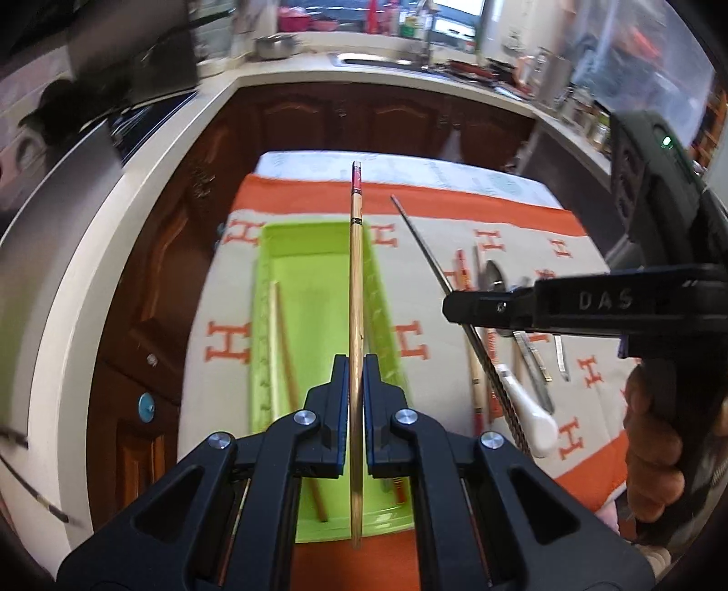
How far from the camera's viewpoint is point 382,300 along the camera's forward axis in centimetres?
25.1

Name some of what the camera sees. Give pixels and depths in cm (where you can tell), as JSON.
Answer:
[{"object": "green tray", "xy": [314, 282], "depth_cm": 30.7}, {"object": "pale counter", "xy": [113, 218]}, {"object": "wooden chopstick", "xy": [282, 336], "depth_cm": 26.1}]

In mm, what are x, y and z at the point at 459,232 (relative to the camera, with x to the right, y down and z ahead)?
(152, -77, 388)

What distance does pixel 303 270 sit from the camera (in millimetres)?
315

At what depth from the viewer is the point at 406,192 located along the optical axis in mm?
431

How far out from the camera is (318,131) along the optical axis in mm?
817

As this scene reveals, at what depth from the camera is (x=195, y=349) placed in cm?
24.0

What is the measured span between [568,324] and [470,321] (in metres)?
0.065

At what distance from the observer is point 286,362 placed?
0.246 m

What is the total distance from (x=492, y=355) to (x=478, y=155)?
3.220 feet

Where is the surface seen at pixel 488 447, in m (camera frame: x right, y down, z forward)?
(0.036, 0.045, 0.061)

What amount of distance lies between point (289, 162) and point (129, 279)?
13.46 inches

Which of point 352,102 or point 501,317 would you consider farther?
point 352,102

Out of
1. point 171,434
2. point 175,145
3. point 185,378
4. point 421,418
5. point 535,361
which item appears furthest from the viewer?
point 175,145

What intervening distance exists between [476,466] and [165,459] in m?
0.403

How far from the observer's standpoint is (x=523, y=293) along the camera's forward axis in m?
0.108

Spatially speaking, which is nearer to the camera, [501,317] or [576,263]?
[501,317]

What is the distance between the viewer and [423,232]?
1.240 ft
